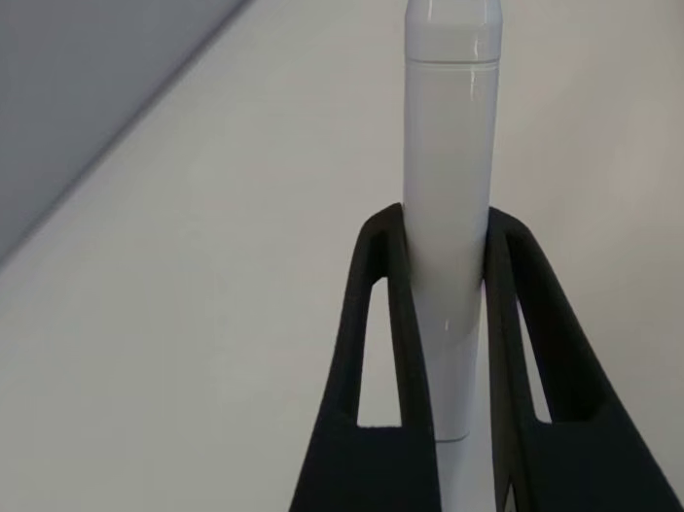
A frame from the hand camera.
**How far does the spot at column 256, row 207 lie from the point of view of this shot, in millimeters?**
271 mm.

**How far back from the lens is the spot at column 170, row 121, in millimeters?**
290 mm.

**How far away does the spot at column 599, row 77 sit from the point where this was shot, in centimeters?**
23.4 cm.

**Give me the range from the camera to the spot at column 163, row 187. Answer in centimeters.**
28.7 cm.

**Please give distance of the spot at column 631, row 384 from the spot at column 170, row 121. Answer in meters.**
0.222 m.

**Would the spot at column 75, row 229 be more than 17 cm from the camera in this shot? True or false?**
True.

